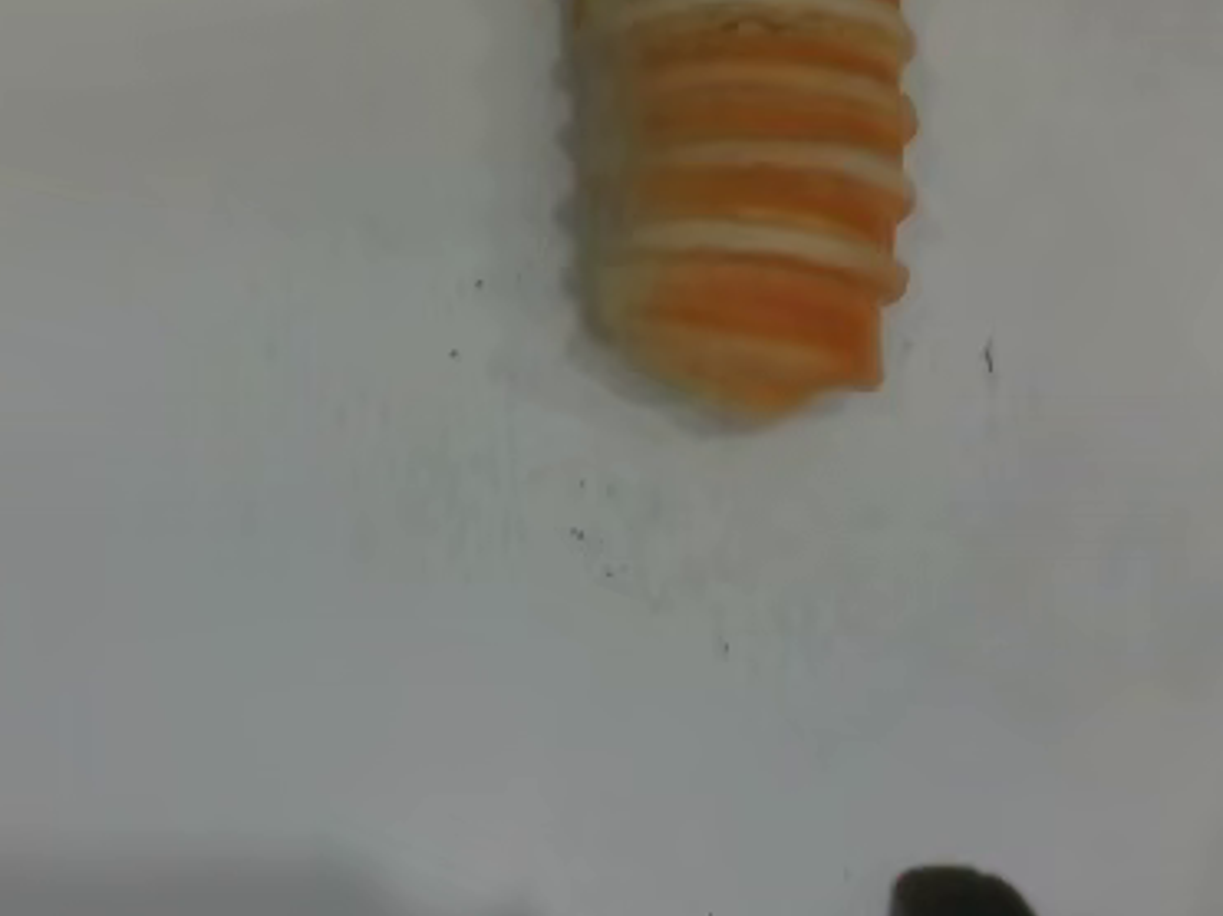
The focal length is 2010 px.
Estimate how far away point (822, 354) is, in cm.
36.5
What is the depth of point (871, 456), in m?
0.399
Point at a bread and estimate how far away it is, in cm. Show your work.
Position in the image: (743, 44)
Edge pixels: (578, 79), (898, 79)
Size in pixels = 898 - 578 = 320 px
Physical size: about 6.1 cm
Depth = focal length * physical size / size in pixels = 2010 * 6.1 / 320 = 38.3 cm
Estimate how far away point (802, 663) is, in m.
0.388
